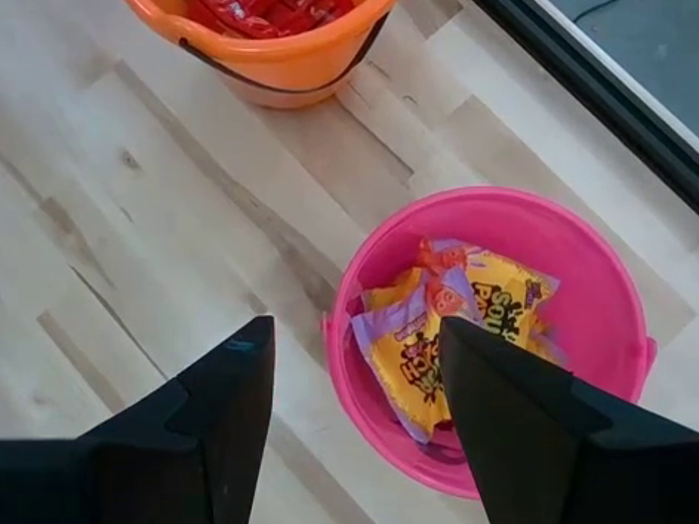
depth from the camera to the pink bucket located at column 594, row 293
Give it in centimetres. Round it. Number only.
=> 25
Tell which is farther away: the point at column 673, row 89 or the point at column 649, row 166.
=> point at column 673, row 89
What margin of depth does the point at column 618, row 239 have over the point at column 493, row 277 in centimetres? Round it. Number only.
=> 7
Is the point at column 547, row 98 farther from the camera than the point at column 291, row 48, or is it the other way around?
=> point at column 547, row 98
